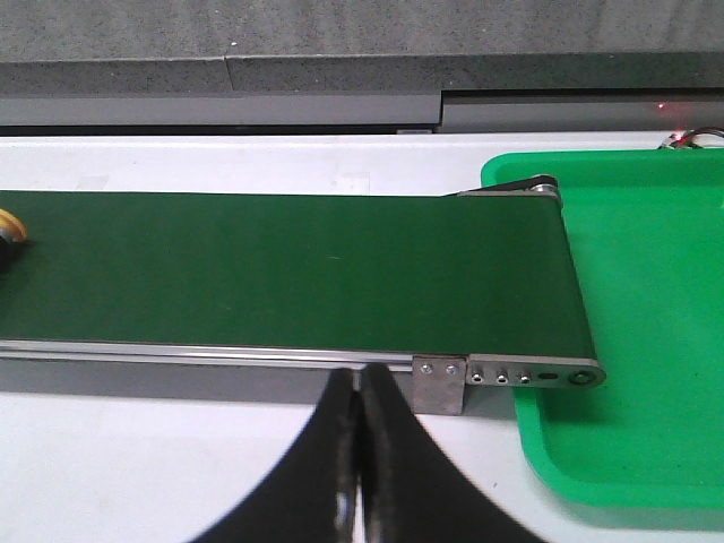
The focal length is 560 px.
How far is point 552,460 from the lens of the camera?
1.084 feet

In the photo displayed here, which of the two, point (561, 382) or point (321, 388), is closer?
point (561, 382)

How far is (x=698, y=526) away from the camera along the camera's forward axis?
32.4 centimetres

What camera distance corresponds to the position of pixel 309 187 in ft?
1.835

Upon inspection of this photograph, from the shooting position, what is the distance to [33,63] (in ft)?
1.912

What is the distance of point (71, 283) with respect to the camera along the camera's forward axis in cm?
39.3

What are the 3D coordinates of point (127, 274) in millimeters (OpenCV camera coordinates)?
(-163, 11, 396)

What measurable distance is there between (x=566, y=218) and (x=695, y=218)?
0.108 m

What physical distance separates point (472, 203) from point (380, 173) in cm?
15.9

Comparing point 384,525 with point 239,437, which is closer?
point 384,525

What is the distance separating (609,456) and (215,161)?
17.89 inches

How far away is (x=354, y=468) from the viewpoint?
0.265ft

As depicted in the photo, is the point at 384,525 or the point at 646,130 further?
the point at 646,130

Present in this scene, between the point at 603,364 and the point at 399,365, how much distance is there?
0.517 ft

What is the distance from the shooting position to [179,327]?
14.27 inches

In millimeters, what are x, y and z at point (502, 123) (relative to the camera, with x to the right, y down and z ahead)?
(156, -145, 602)

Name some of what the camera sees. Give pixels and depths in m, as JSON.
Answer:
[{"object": "roller bracket", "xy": [510, 372], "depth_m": 0.335}, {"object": "green tray", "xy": [645, 284], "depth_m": 0.445}]

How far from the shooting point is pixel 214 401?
1.318ft
